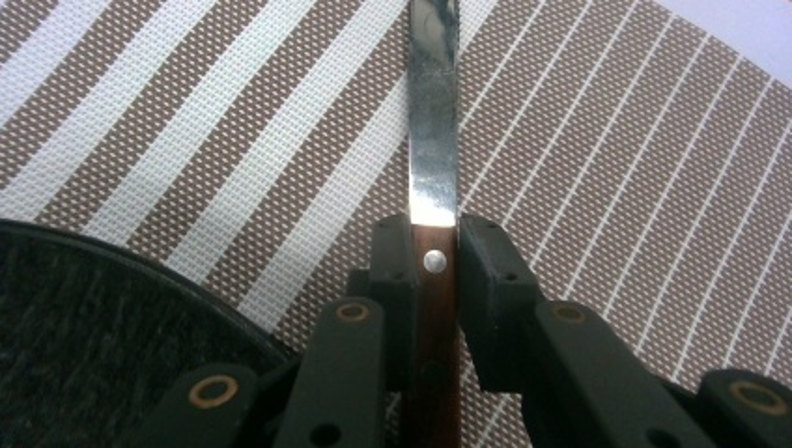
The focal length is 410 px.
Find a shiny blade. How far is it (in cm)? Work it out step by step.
Position in the image: (426, 154)
Edges: (410, 113), (456, 113)
Apparent span = 456 - 410 = 46 px
True span: about 1.2 cm
Depth = focal length * true span / apparent span = 410 * 1.2 / 46 = 10.7 cm
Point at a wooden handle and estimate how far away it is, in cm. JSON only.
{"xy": [430, 407], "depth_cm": 8.6}
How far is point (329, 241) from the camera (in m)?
0.112
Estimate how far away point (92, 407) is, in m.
0.088
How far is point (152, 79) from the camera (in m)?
0.113
